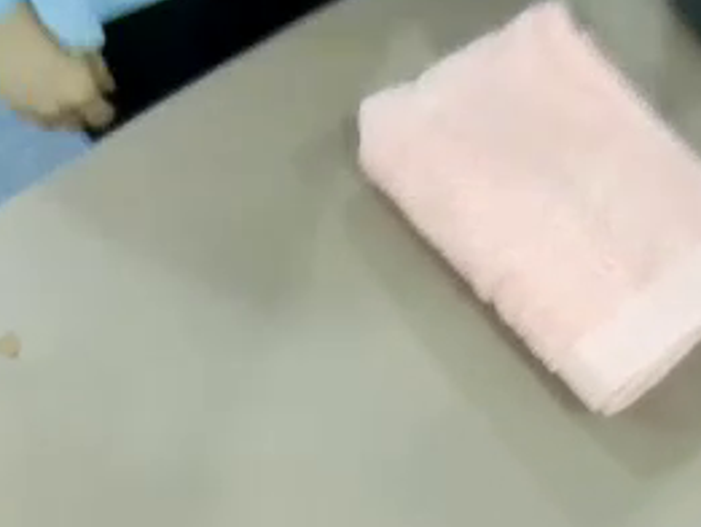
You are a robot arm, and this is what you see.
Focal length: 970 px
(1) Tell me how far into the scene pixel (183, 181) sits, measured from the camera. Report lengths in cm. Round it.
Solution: About 68 centimeters.
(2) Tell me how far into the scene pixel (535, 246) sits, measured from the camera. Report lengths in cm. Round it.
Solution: About 59 centimeters.
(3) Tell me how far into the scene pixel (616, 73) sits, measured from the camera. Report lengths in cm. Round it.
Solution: About 68 centimeters.
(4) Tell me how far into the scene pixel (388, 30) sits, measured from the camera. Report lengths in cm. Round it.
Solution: About 76 centimeters.
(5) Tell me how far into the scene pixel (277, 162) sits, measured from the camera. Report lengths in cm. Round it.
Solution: About 69 centimeters.
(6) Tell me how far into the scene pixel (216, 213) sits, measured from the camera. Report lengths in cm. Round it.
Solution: About 67 centimeters.
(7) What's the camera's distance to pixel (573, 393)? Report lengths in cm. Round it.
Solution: 62 centimeters or so.
